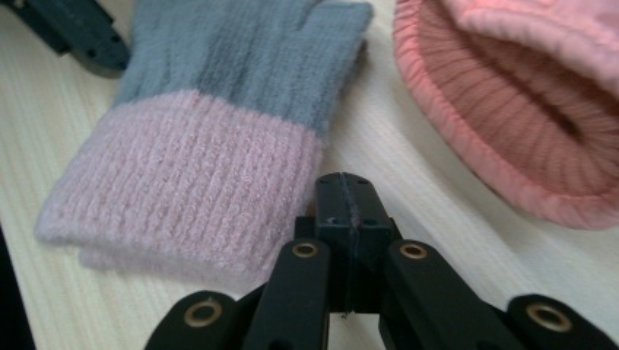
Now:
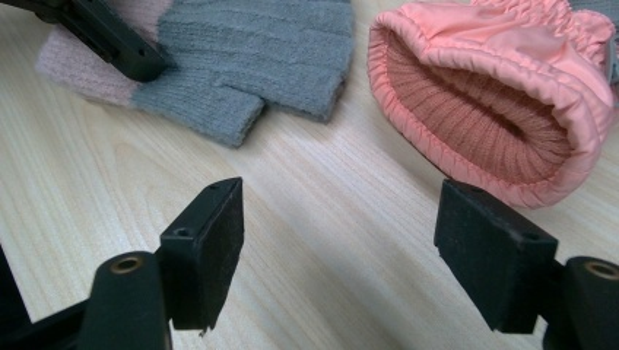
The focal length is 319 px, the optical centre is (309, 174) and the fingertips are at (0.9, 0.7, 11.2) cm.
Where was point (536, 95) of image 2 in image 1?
[610, 88]
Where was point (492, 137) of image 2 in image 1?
[536, 133]
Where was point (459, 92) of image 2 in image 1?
[502, 70]
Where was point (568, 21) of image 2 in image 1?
out of view
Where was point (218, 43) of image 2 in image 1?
out of view
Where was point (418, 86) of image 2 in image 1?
[452, 57]
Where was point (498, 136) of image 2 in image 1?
[544, 132]
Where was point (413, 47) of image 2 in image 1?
[452, 5]
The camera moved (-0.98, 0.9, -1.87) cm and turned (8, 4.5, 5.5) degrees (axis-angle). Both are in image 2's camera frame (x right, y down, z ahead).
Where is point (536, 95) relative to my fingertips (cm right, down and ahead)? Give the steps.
Same point in image 1: (610, 88)
Lens distortion: small
With the camera's turn undone = (610, 88) rotated by (-8, -4.5, -5.5) degrees = (551, 114)
Shift in y = 114 - 95 = 19 px
Pixels from centre = 114 - 174 = -60 px
Depth = (focal length * move down - pixels from centre * move ahead) / shift = (319 * 0.9 - (-60) * (-1.87)) / 19 = (287.1 - 112.2) / 19 = 174.9 / 19 = 9.2 cm
Right of the camera = (x - centre x) * depth / focal length = (536 - 309) * 9.2 / 319 = 6.5 cm
Down from the camera = (y - centre y) * depth / focal length = (95 - 174) * 9.2 / 319 = -2.3 cm
From the fingertips = (right, down, depth) - fingertips = (6.5, -2.3, 9.2) - (0.9, 0.7, 11.2) = (5.6, -3.0, -2.0) cm
Would the fingertips close on that exact spot? no
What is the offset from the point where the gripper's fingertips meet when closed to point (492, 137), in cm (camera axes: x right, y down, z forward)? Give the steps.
Same point in image 1: (536, 133)
Lens distortion: small
With the camera's turn undone = (536, 133) rotated by (-8, -4.5, -5.5) degrees = (495, 160)
Shift in y = 160 - 137 = 23 px
Pixels from centre = 160 - 174 = -14 px
Depth = (focal length * move down - pixels from centre * move ahead) / shift = (319 * 0.9 - (-14) * (-1.87)) / 23 = (287.1 - 26.18) / 23 = 260.92 / 23 = 11.3 cm
Right of the camera = (x - centre x) * depth / focal length = (492 - 309) * 11.3 / 319 = 6.5 cm
Down from the camera = (y - centre y) * depth / focal length = (137 - 174) * 11.3 / 319 = -1.3 cm
From the fingertips = (right, down, depth) - fingertips = (6.5, -1.3, 11.3) - (0.9, 0.7, 11.2) = (5.6, -2.0, 0.1) cm
Would the fingertips close on that exact spot? no
